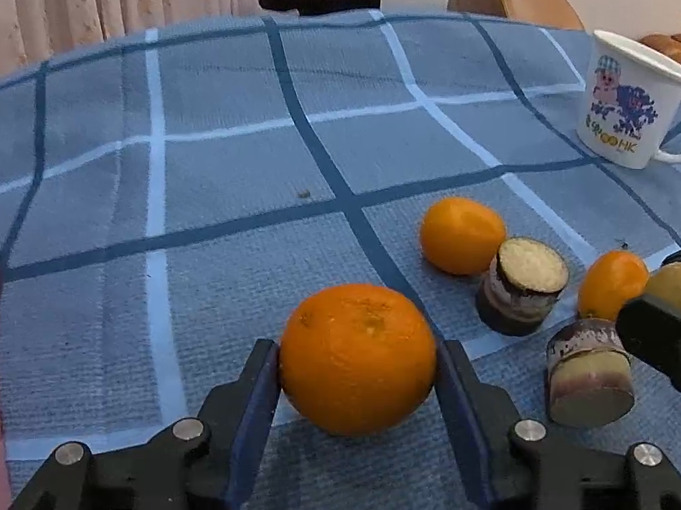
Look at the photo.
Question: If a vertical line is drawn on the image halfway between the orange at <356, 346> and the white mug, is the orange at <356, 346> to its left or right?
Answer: left

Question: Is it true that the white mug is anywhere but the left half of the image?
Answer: yes

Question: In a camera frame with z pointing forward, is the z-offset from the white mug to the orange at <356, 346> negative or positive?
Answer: negative

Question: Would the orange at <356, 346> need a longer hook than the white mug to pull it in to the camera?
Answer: no

